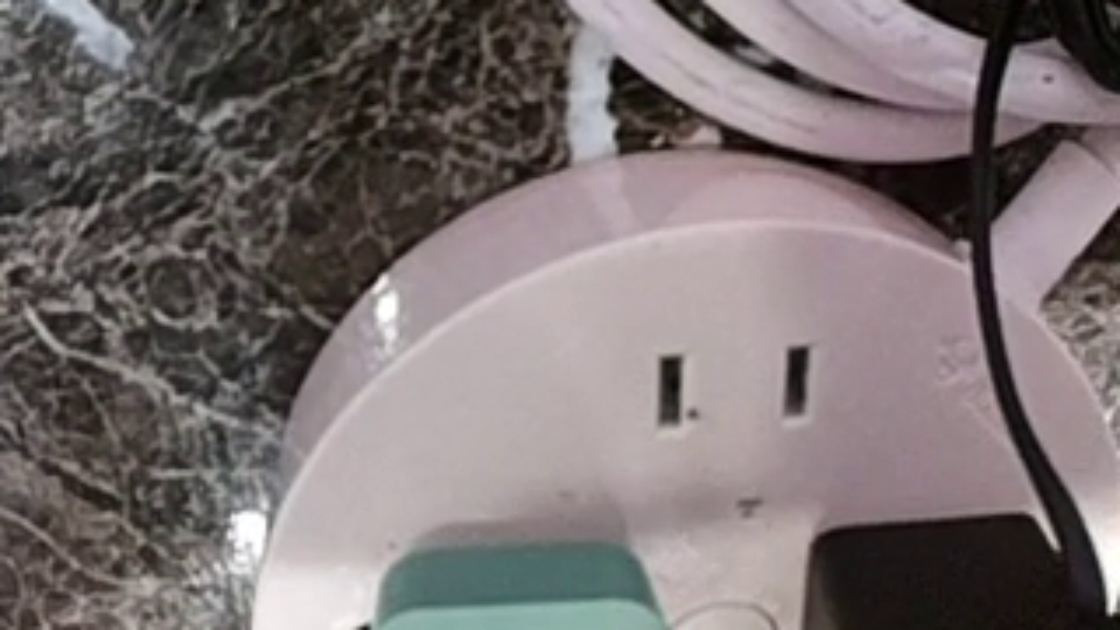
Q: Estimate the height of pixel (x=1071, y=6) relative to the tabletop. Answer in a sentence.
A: Its height is 0.9 inches.
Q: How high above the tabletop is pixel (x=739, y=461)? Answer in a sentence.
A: Its height is 1.2 inches.
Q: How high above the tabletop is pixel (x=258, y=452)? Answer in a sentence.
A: It's 0.0 inches up.
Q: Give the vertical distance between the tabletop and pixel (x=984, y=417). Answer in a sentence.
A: Its height is 1.2 inches.
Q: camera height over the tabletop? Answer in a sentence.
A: The camera is at 5.2 inches.
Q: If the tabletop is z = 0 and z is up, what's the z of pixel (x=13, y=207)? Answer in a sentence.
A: Its height is 0.0 inches.
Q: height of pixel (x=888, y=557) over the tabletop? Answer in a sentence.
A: It's 1.5 inches up.
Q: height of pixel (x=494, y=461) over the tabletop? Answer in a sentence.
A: It's 1.2 inches up.
